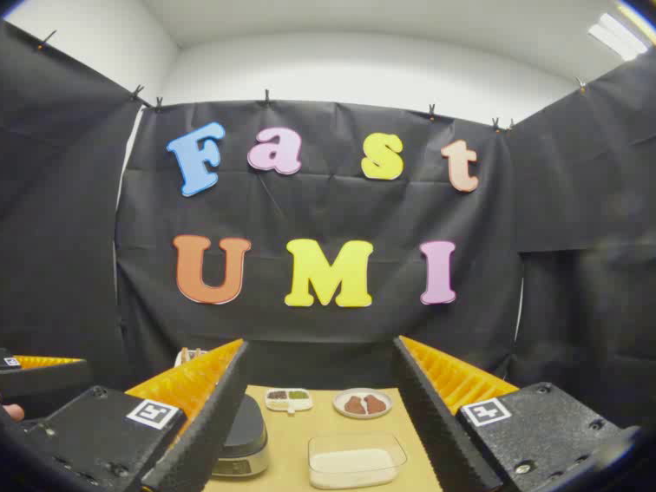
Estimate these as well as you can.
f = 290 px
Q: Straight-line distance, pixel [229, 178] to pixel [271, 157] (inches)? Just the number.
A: 8
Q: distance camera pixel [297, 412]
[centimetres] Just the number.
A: 76
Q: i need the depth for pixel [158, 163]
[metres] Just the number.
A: 1.03
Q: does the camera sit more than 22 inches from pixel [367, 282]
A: yes
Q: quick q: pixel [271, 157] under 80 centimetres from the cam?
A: no
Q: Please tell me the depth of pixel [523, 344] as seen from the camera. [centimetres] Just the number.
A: 101
